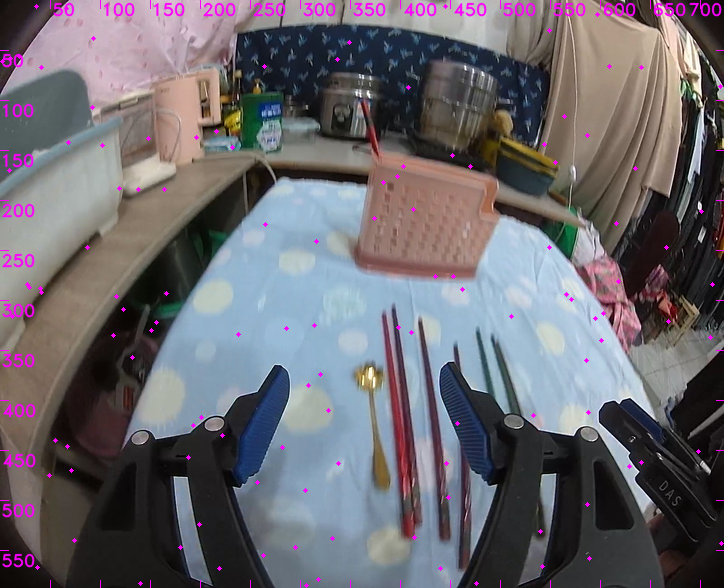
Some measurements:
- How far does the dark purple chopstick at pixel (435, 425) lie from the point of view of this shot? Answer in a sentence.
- The camera is separated from the dark purple chopstick at pixel (435, 425) by 8.8 inches.
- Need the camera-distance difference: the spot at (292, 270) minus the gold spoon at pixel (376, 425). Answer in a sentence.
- Along the optical axis, the spot at (292, 270) is offset behind the gold spoon at pixel (376, 425) by 5.0 inches.
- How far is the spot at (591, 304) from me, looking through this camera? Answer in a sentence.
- The photo places the spot at (591, 304) at a depth of 16.1 inches.
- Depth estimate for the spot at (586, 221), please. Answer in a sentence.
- The spot at (586, 221) has a depth from the camera of 36.8 inches.
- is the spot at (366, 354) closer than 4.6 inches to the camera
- no
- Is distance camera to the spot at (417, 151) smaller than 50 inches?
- yes
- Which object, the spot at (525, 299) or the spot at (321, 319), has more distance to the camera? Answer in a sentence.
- In this photo, of the spot at (525, 299) and the spot at (321, 319), the more distant one is the spot at (525, 299).
